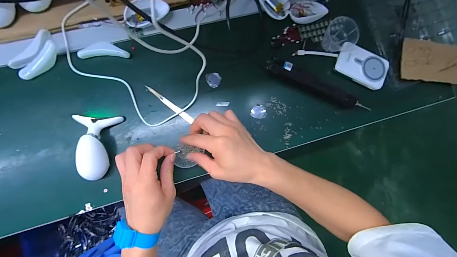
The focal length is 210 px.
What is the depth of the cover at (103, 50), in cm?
40.4
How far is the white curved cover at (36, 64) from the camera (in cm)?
38.3
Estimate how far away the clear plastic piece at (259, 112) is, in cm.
43.9
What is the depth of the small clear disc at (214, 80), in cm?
43.5
